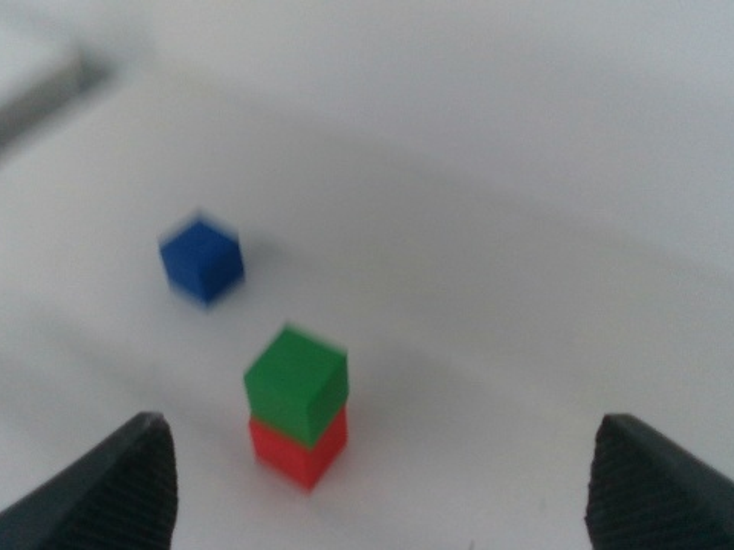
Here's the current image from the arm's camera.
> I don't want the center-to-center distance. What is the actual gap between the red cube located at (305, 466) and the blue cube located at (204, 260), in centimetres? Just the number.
15.4
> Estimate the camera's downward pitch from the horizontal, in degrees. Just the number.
48
